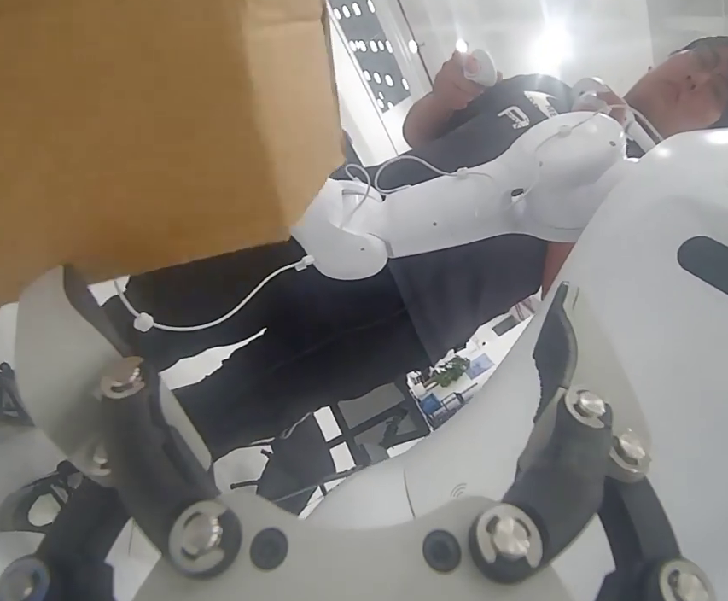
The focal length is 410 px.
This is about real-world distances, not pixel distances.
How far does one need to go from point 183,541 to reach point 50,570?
29 millimetres

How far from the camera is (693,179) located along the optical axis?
0.851ft

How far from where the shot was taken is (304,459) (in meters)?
1.456

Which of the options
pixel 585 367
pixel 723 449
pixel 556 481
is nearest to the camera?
pixel 556 481

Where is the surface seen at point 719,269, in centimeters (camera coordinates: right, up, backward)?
(21.4, 1.8, -23.8)

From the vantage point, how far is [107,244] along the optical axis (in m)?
0.101

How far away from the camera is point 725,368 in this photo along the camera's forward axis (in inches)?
9.07

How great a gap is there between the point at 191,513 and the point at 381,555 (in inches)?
1.15

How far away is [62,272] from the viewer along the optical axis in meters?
0.098

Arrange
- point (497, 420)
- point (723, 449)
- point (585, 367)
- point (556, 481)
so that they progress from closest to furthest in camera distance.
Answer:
point (556, 481)
point (585, 367)
point (723, 449)
point (497, 420)

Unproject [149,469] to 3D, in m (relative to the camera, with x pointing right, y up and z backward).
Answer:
(-0.038, -0.030, -0.072)

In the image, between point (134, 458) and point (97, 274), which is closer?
point (134, 458)

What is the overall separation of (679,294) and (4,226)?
0.331m

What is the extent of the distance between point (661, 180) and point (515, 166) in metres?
0.177

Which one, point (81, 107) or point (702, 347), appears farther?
point (702, 347)

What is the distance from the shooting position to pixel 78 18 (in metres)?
0.071

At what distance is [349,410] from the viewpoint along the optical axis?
1.728 meters

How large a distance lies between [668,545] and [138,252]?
0.132 meters

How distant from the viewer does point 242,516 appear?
66mm

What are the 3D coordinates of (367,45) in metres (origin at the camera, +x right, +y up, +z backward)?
(0.065, 4.481, -6.792)

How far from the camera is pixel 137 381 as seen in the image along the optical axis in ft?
0.272

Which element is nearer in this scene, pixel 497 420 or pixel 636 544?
pixel 636 544

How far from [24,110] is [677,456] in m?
0.333
